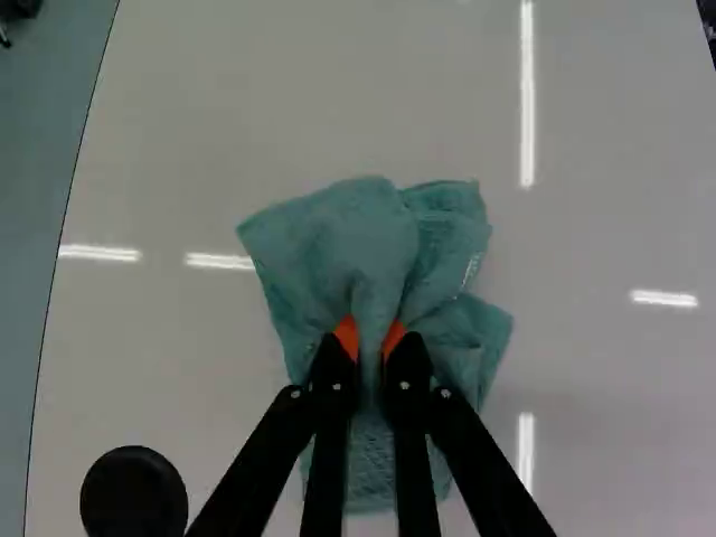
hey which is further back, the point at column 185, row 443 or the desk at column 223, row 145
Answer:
the desk at column 223, row 145
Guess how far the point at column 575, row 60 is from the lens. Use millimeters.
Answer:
236 mm
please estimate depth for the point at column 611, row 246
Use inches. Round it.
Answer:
8 in
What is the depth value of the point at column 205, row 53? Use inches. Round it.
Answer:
10 in
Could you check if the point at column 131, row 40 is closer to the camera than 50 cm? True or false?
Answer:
true
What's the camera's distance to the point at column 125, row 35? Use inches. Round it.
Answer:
10 in
